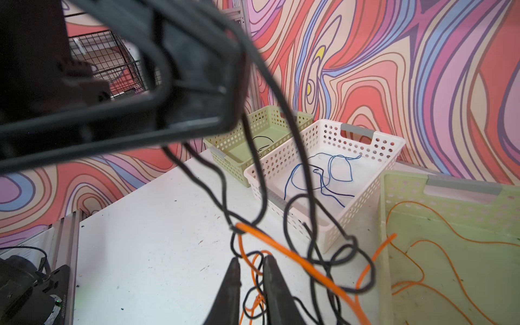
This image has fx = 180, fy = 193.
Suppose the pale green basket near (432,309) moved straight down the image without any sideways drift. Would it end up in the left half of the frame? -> No
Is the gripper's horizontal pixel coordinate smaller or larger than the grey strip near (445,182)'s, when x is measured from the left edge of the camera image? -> Smaller
